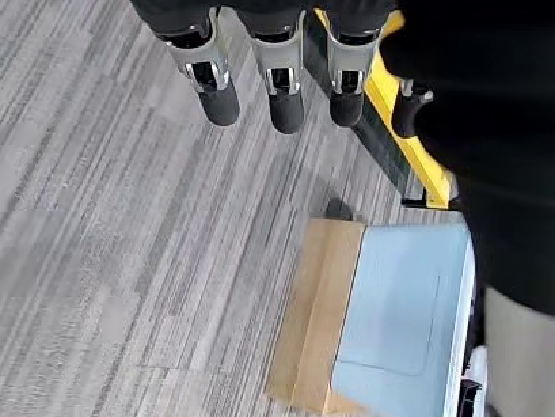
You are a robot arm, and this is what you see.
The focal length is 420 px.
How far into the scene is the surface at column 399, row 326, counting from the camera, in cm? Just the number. 84.0
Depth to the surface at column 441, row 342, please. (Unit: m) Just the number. 0.785
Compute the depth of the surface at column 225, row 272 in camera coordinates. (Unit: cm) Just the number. 83.8
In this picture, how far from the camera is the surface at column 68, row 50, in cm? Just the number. 59.6
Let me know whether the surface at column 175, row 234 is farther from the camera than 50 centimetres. Yes.
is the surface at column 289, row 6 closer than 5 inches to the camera Yes.
